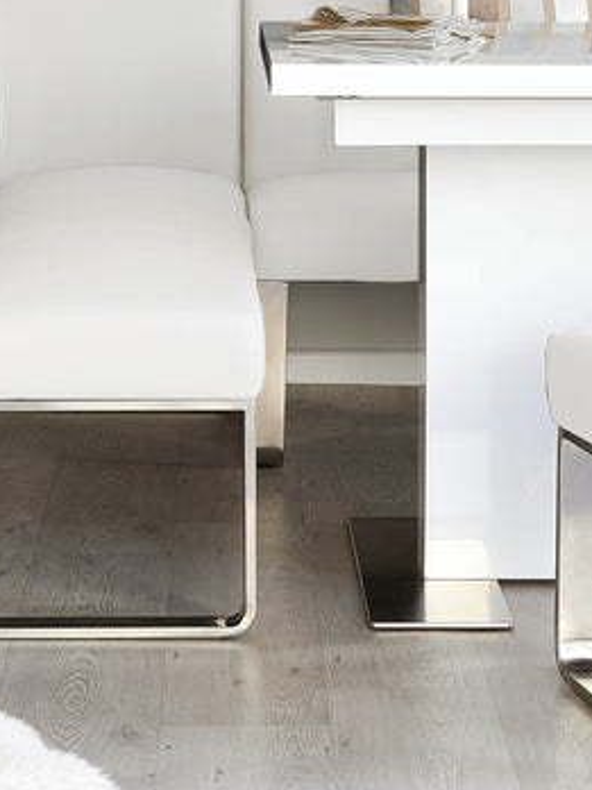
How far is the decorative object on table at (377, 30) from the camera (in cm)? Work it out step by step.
Opposite edges: (287, 29), (487, 46)
Physical size ~ 27.0 cm
Apparent size = sqrt((487 - 287)**2 + (46 - 29)**2) = 201 px
Focal length ~ 2000 px
Distance = focal length * physical size / apparent size = 2000 * 27.0 / 201 = 268.7 cm
